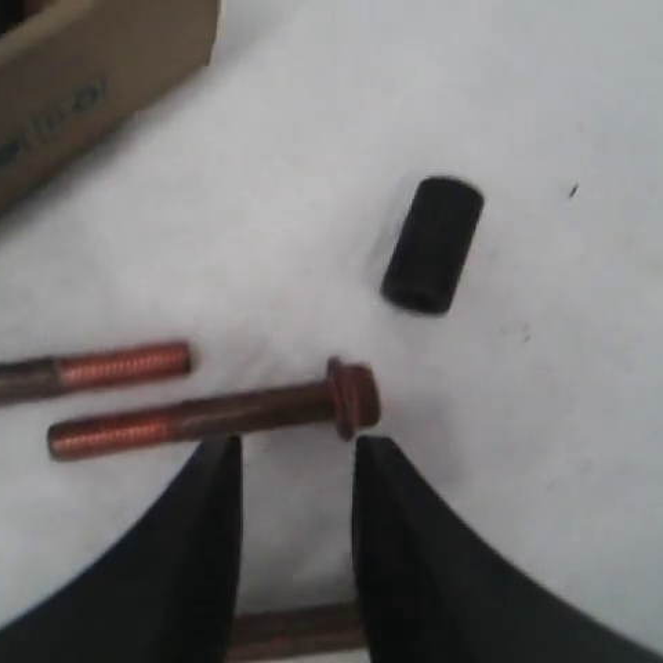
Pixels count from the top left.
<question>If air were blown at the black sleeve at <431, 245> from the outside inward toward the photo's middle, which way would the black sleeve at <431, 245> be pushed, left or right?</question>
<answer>Left</answer>
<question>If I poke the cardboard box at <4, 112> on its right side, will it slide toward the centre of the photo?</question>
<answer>No</answer>
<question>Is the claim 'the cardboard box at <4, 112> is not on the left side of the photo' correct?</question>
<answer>No</answer>
